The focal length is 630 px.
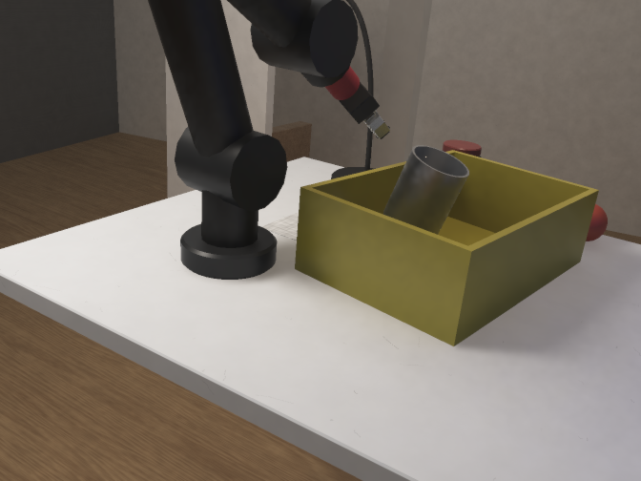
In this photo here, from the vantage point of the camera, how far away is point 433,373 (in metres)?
0.66

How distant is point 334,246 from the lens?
809 mm

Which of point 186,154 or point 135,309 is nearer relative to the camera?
point 135,309

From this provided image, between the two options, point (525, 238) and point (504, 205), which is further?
point (504, 205)

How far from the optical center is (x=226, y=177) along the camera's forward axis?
0.77 metres

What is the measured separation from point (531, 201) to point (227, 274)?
19.98 inches

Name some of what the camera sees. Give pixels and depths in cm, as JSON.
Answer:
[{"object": "mug", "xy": [426, 188], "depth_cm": 77.3}]

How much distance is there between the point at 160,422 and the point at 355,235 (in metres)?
1.31

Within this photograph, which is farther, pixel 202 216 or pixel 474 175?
pixel 474 175

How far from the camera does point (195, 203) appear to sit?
108.4 centimetres

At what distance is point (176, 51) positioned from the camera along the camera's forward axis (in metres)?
0.70

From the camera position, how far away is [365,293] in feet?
2.59

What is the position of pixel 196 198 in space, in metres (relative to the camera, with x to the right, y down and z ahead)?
(-0.216, -0.073, 1.107)

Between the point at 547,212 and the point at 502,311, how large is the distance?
14.6 centimetres

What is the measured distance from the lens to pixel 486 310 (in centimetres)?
75.4

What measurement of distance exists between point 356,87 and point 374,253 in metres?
0.30

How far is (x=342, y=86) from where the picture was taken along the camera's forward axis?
925 millimetres

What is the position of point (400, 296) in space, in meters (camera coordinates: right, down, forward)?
(0.096, 0.067, 0.752)
